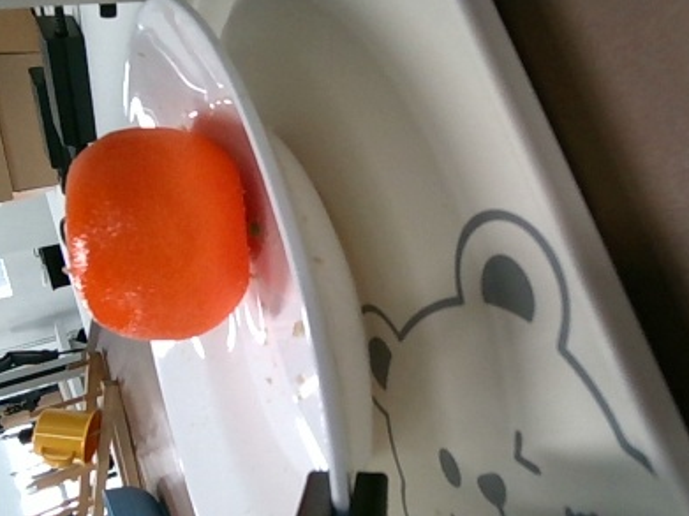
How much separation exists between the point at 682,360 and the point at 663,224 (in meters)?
0.023

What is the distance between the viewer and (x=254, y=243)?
240mm

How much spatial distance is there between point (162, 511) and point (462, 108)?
2.530ft

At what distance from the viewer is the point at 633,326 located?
4.36 inches

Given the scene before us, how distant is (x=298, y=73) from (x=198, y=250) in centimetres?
6.3

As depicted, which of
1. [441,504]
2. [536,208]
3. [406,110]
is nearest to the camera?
[536,208]

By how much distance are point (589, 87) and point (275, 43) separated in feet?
0.418

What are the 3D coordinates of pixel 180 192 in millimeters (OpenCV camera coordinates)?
(-50, -20, 216)

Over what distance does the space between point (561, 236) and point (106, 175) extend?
0.487 ft

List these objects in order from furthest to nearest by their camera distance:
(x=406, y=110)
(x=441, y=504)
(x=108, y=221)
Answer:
(x=108, y=221) → (x=441, y=504) → (x=406, y=110)

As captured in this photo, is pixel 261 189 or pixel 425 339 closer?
pixel 425 339

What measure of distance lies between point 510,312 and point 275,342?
4.87 inches

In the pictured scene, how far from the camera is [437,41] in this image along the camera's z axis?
0.143 metres

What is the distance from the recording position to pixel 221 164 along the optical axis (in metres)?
0.228

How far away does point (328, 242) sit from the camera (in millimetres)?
169

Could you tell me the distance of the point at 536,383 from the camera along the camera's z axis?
0.454 ft

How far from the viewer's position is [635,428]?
0.361 ft

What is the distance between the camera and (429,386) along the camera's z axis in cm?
17.9

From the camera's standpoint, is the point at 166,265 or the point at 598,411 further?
the point at 166,265

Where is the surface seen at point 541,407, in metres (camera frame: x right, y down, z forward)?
(0.041, 0.031, 0.138)

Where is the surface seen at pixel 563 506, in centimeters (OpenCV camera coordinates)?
(4.6, 5.2, 13.9)

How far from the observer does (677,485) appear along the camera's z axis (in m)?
0.105

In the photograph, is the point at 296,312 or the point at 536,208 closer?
the point at 536,208
